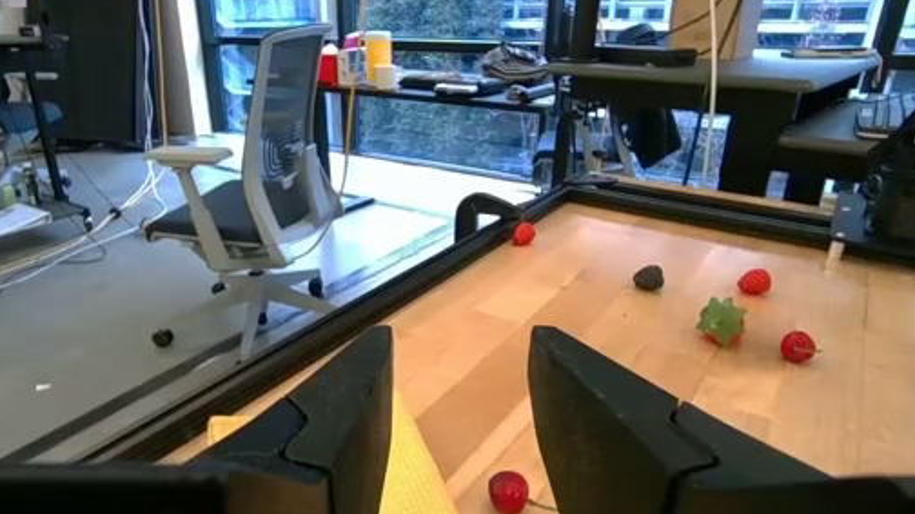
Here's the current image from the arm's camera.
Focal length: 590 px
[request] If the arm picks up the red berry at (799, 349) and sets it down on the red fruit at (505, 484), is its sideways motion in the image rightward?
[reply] No
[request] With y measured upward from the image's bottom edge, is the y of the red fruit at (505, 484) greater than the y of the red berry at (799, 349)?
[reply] No
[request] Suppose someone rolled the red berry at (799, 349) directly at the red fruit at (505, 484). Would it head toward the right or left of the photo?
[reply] Left
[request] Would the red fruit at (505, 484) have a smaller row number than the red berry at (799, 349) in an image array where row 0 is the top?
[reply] No
